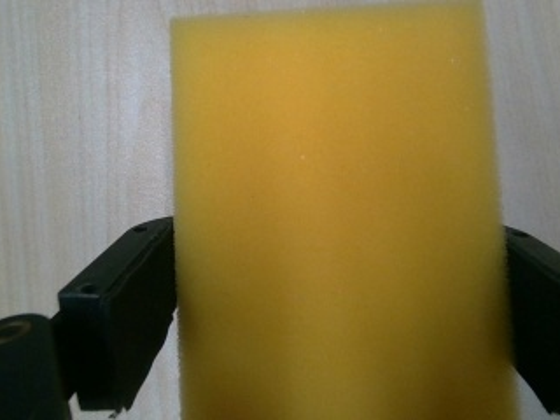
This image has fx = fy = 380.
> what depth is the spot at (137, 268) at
7.1 cm
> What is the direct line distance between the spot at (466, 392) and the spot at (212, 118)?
7.1 cm
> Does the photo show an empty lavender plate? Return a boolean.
false
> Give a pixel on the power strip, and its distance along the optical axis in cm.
I can't tell, because I don't see any power strip.
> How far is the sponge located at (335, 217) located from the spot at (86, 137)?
9.1 cm
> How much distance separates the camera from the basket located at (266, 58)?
I'd need a view that shows the basket, and this one doesn't.
